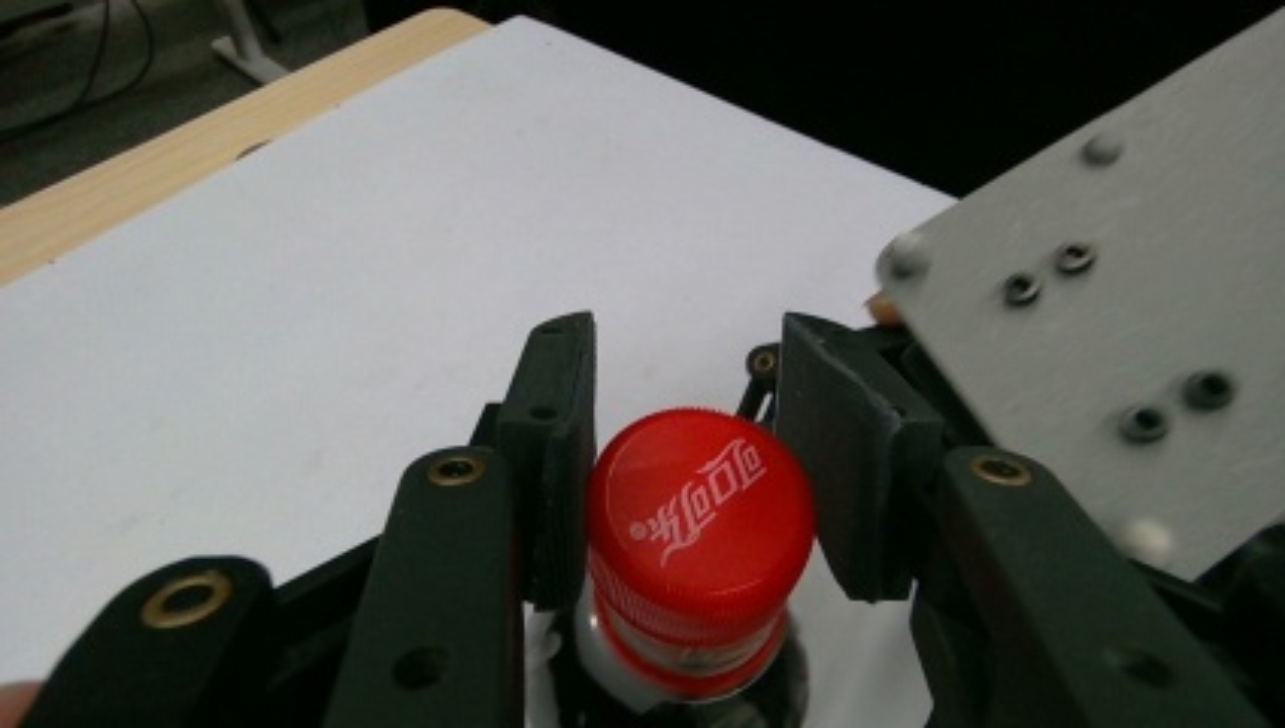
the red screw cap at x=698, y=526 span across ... 0.030 m
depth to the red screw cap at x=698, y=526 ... 0.085 m
